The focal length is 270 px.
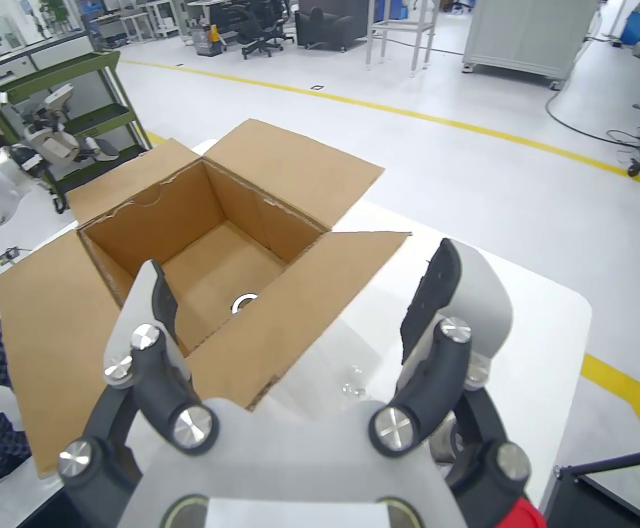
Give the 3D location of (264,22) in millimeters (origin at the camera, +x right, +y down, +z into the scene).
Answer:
(-746, -3254, 3186)

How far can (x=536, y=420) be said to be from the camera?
0.336 meters

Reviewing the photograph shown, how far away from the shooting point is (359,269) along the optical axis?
226mm

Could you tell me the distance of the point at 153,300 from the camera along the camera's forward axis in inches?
3.61

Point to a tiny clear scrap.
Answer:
[353, 386]

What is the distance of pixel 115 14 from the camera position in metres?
3.616

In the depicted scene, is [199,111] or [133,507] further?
[199,111]

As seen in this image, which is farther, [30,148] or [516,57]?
[516,57]

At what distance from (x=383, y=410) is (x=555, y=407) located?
430mm

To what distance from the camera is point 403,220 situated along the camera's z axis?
1.828 ft

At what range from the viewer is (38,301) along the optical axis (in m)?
0.287

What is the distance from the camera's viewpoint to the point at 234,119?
2.289m

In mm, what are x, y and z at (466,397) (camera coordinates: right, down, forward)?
(44, 40, 82)

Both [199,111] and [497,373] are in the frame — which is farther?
[199,111]

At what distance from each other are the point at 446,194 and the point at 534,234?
49.0 centimetres

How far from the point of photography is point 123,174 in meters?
0.442

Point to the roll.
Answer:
[244, 304]

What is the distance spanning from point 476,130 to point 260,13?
10.549 ft

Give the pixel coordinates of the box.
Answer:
(268, 183)

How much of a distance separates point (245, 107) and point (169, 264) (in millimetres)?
2508
